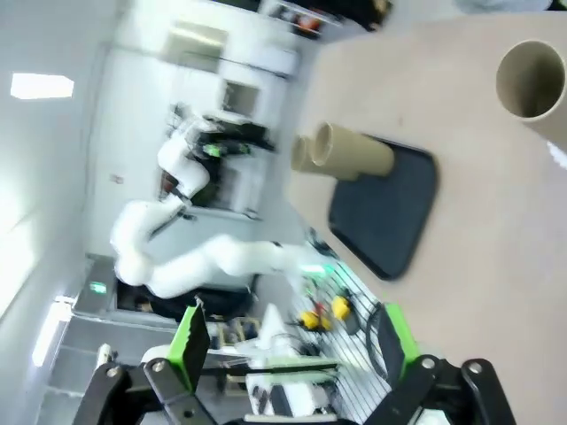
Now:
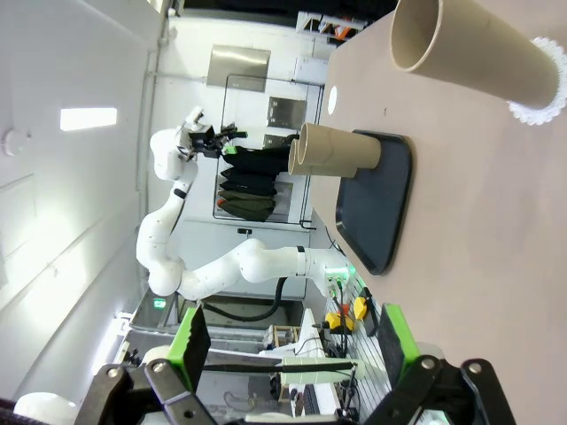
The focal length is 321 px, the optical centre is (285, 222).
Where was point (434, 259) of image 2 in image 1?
[460, 272]
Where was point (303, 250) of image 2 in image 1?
[279, 245]
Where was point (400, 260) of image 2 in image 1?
[416, 269]
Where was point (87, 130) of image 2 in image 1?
[38, 102]
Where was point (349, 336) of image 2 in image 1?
[323, 334]
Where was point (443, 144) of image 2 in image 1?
[476, 168]
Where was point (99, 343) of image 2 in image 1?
[41, 331]
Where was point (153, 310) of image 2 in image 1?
[93, 295]
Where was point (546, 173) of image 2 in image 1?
out of view
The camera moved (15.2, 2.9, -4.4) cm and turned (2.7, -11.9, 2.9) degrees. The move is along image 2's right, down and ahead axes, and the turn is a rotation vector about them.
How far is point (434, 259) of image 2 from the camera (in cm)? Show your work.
Match in image 1: (460, 272)
Lens distortion: too large to triangulate
Depth ≈ 42.2 cm
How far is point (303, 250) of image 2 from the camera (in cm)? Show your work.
Match in image 1: (279, 245)
Lens distortion: small
With the camera's turn undone = (279, 245) rotated by (-2.7, 11.9, -2.9) degrees = (348, 259)
Parallax in x = 348 − 303 = 45 px
Pixels from centre = 348 − 285 = 63 px
Depth = (focal length × move right − pixels from centre × move ahead) / parallax = (321 × 15.2 − 63 × (-4.4)) / 45 = (4879.2 − (-277.2)) / 45 = 5156.4 / 45 = 114.6 cm
